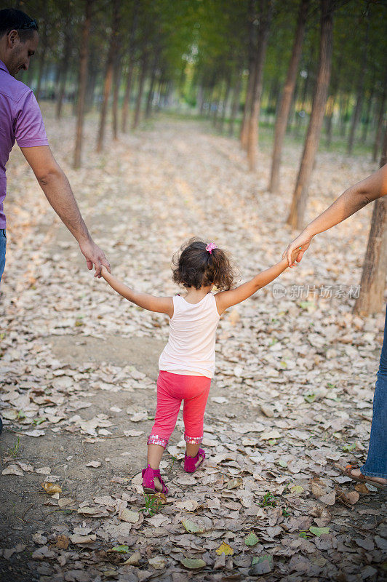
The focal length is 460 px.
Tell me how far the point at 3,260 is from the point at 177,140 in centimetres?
2670

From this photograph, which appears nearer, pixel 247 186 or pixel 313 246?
pixel 313 246

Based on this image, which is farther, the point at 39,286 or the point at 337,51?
the point at 337,51

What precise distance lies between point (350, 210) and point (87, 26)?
13632 mm

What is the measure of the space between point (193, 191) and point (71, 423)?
10.8 metres

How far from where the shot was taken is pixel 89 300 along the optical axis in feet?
20.9

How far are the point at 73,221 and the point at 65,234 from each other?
605 cm

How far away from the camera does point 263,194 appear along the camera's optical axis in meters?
13.9

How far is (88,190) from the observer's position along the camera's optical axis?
12.9 meters

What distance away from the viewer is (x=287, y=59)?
28.5m

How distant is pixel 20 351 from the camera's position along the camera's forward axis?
4.93 meters

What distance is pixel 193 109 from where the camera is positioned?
78.8 metres

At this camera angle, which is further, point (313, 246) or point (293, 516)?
point (313, 246)

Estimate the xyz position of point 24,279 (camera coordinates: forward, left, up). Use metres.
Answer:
(6.92, 2.56, 0.17)

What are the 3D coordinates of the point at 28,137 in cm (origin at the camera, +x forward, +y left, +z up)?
(280, 101, 94)

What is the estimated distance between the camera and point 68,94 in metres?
50.5

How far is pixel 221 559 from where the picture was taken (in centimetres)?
254

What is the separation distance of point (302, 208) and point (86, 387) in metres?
7.34

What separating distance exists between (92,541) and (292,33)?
25462mm

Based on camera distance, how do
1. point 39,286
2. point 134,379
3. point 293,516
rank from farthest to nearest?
point 39,286 → point 134,379 → point 293,516

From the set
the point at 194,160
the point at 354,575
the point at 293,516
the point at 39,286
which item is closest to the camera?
the point at 354,575

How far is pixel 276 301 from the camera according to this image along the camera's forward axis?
21.9 feet

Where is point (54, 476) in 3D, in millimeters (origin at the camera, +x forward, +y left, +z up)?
(3205, 970, -1296)
